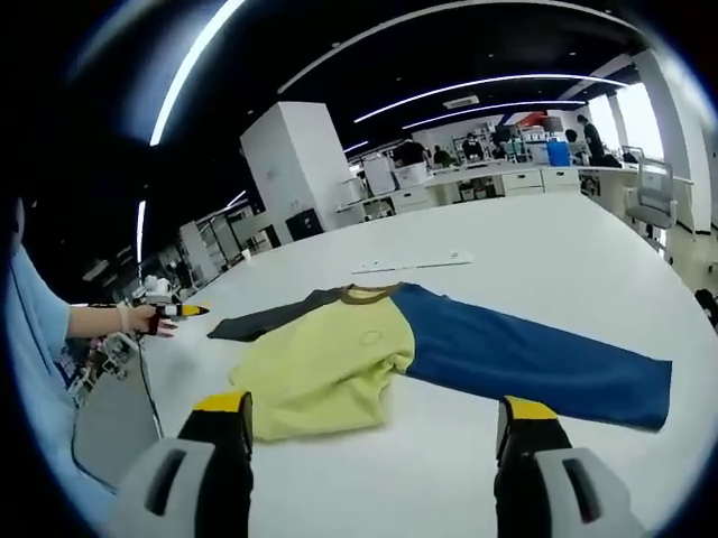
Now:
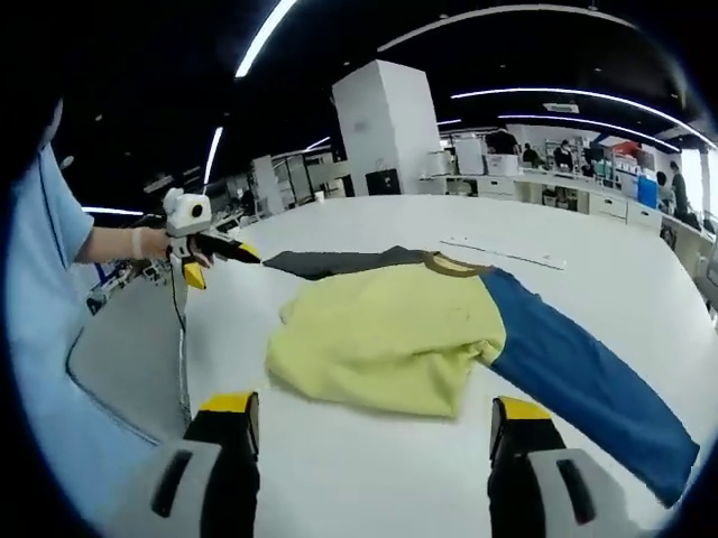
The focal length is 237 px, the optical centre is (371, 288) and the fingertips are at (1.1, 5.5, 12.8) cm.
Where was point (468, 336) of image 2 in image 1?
[381, 354]
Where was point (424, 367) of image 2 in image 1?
[347, 390]
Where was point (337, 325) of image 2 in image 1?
[273, 376]
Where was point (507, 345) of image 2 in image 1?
[418, 351]
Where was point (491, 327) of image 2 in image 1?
[402, 339]
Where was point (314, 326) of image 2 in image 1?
[255, 382]
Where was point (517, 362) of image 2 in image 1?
[431, 362]
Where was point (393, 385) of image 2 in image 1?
[325, 412]
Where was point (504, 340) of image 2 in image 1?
[414, 347]
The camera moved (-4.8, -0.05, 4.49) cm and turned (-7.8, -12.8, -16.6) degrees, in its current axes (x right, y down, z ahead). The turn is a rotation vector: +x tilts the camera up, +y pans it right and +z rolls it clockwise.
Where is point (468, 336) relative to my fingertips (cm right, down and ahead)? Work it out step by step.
Same point in image 1: (381, 354)
Lens distortion: too large to triangulate
Depth: about 22.3 cm
Right of the camera: about 9.8 cm
Down from the camera: about 4.9 cm
From the fingertips = (right, down, depth) - fingertips = (9.8, 4.9, 22.3) - (1.1, 5.5, 12.8) = (8.7, -0.6, 9.5) cm
Between the fingers? no
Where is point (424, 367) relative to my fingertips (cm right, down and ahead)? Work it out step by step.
Same point in image 1: (347, 390)
Lens distortion: too large to triangulate
Depth: about 20.6 cm
Right of the camera: about 4.9 cm
Down from the camera: about 7.3 cm
From the fingertips = (right, down, depth) - fingertips = (4.9, 7.3, 20.6) - (1.1, 5.5, 12.8) = (3.8, 1.8, 7.8) cm
Between the fingers? no
